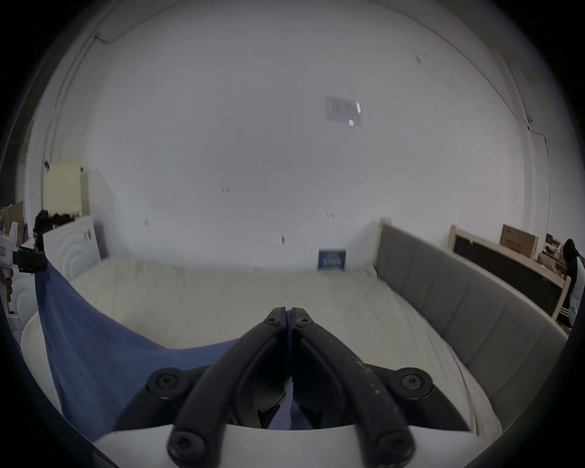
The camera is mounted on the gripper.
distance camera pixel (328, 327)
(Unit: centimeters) about 56.4 centimeters
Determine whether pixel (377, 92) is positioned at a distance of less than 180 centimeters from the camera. yes
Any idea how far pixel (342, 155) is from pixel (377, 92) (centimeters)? about 56.4 centimeters
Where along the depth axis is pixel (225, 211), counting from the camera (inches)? about 37.6 inches
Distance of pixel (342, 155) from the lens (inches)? about 36.1 inches
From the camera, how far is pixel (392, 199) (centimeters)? about 100.2 centimeters
